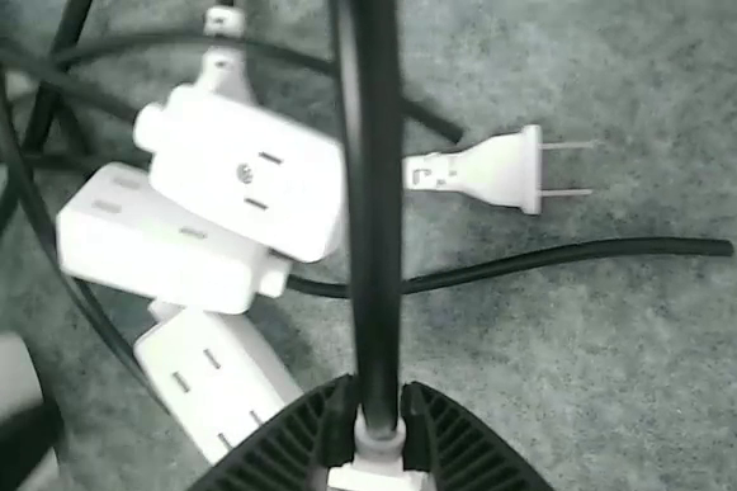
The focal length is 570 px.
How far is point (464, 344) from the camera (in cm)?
17.7
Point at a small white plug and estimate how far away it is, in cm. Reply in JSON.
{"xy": [212, 368], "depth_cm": 16.4}
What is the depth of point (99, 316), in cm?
17.0
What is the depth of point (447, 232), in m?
0.173
